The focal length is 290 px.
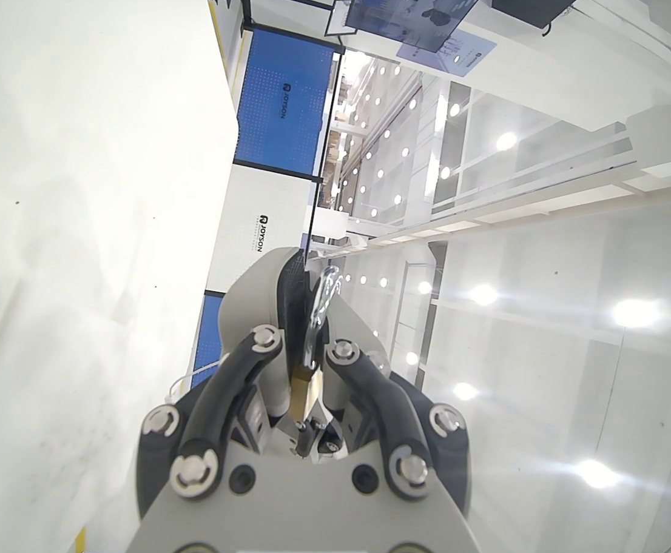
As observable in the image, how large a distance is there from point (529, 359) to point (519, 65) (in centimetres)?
607.6

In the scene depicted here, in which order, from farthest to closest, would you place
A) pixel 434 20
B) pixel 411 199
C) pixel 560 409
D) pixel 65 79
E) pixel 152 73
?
pixel 411 199
pixel 560 409
pixel 434 20
pixel 152 73
pixel 65 79

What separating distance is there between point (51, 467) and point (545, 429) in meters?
8.095

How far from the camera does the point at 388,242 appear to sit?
10.240m

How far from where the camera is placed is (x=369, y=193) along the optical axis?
1018.7 cm

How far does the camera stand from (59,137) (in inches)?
5.78

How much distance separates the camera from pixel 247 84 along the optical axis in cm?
294.5

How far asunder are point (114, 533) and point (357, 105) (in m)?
10.927

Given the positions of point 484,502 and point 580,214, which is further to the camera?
point 484,502

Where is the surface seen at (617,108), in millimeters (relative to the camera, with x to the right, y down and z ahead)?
(3241, -1920, 3273)

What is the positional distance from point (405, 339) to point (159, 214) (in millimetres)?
9912

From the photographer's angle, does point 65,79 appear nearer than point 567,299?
Yes

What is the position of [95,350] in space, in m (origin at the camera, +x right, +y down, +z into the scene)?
(-0.211, 0.065, 0.231)

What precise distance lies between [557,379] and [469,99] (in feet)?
25.232

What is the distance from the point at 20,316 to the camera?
143 mm

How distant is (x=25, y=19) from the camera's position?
105mm

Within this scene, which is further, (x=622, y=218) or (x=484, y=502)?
(x=484, y=502)

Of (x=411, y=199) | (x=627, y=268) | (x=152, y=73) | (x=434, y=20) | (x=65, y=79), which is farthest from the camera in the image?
(x=411, y=199)

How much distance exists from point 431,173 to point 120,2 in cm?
983.2

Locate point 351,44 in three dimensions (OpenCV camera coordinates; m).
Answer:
(0.173, -2.424, 2.976)

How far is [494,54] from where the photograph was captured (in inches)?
114.76

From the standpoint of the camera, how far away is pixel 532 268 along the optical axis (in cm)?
713.6

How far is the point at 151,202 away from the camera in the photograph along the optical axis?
0.289 metres
